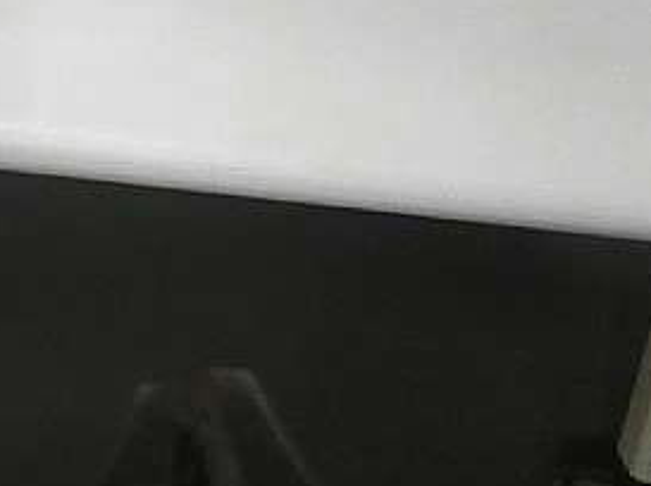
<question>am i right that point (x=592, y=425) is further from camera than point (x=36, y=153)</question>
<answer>yes</answer>
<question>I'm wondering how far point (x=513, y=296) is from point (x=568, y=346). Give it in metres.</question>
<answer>0.065</answer>
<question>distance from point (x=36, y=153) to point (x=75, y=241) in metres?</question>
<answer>0.740</answer>
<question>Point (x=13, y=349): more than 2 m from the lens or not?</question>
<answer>no</answer>
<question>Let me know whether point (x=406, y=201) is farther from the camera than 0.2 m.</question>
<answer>yes</answer>
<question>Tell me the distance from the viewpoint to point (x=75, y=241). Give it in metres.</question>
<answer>1.091</answer>
